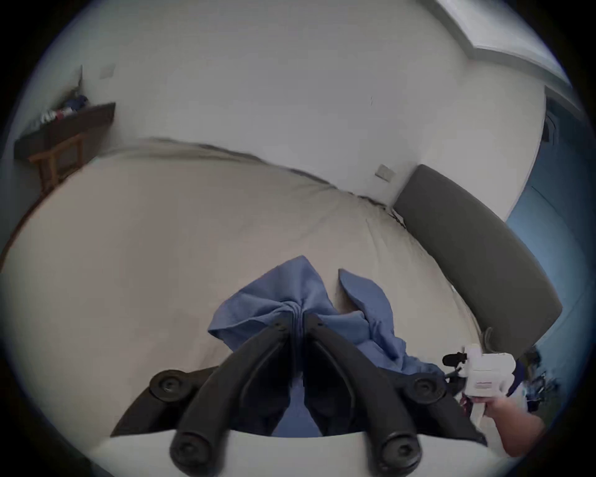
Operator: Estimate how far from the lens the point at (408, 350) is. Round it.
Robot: It's about 0.35 meters away.
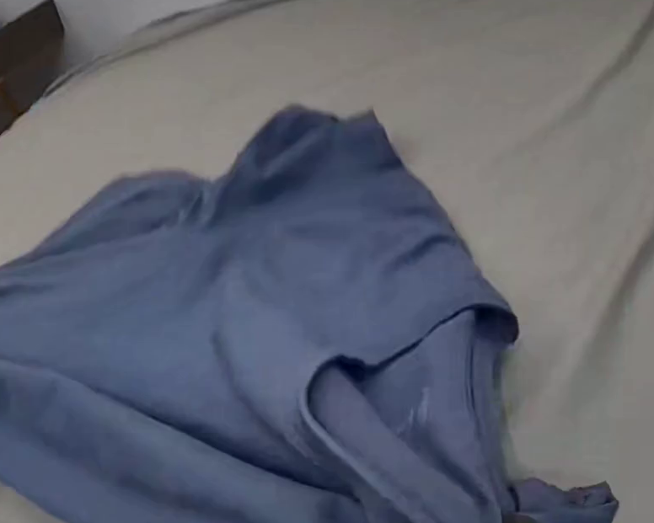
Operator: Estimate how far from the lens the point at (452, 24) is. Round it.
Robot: It's about 0.66 meters away.
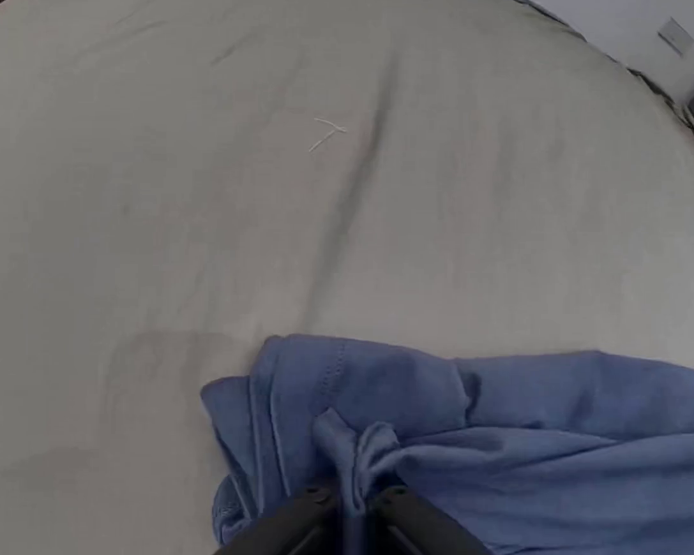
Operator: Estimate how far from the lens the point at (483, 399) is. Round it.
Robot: It's about 0.13 meters away.
